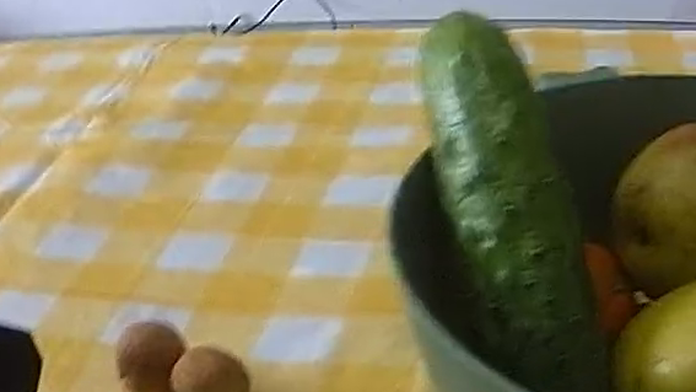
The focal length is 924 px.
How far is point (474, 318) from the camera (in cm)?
25.4
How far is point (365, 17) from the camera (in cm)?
182.6
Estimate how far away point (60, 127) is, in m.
0.541
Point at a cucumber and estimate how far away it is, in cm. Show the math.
Location: (507, 236)
Endpoints: (453, 240), (573, 204)
Size in pixels = sqrt((573 - 453)^2 + (240 - 204)^2) = 125 px
True size: about 3.6 cm
Distance from the camera = focal length * true size / size in pixels = 924 * 3.6 / 125 = 26.6 cm
